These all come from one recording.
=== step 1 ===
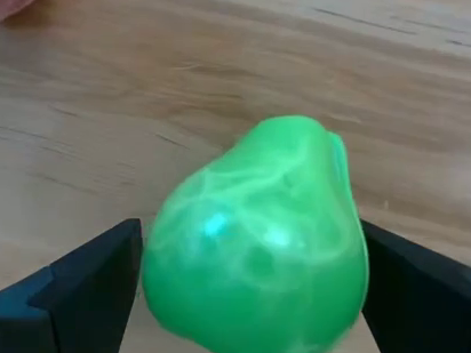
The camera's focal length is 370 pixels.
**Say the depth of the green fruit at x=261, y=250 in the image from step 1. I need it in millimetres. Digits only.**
71

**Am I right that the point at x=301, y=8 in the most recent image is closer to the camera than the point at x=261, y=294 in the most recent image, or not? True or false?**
false

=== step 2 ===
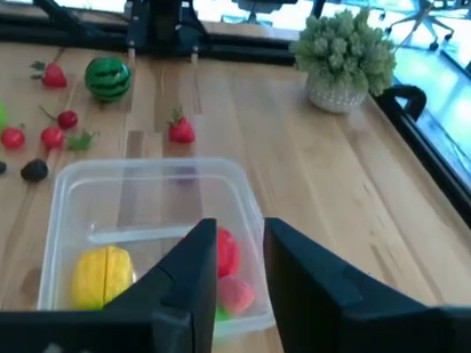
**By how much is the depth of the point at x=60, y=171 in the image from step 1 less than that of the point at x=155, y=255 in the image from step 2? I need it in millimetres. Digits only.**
237

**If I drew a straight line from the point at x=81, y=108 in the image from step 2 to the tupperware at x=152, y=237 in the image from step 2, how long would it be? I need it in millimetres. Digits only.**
229

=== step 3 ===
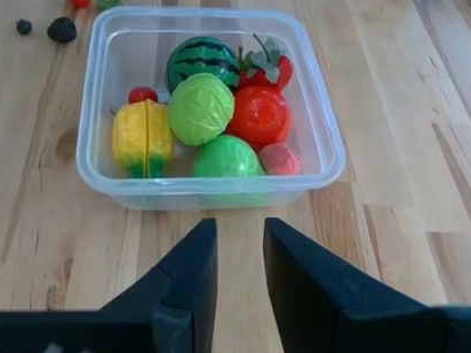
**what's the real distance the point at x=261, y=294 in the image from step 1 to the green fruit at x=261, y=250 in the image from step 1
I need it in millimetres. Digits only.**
8

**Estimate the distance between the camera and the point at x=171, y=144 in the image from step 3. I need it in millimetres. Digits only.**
272

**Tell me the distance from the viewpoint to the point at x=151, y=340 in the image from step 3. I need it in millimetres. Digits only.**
36

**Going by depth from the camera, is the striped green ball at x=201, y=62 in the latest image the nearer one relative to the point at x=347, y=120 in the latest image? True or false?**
true

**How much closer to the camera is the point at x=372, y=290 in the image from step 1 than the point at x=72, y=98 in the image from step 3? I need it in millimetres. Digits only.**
234

